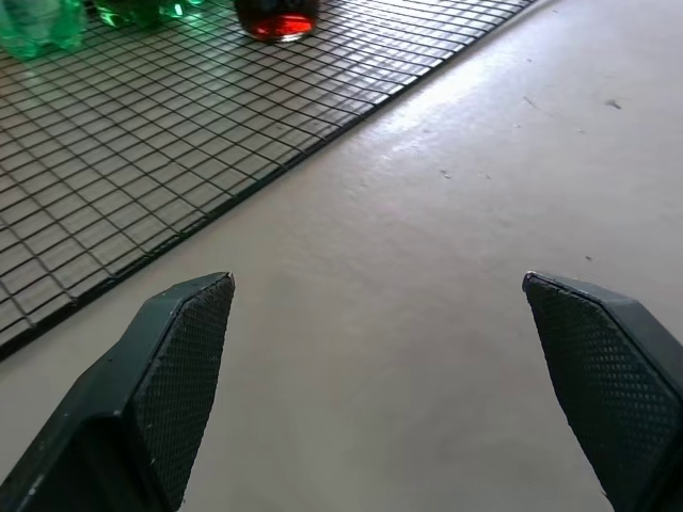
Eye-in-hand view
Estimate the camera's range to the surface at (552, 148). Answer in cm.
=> It's 17.7 cm away.
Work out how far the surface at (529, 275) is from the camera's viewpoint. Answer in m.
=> Roughly 0.101 m.
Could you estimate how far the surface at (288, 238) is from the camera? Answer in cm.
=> Looks like 14.1 cm.
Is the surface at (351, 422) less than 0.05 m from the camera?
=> No.
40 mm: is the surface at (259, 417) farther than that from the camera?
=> Yes.
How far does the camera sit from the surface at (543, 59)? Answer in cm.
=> Looks like 23.1 cm.
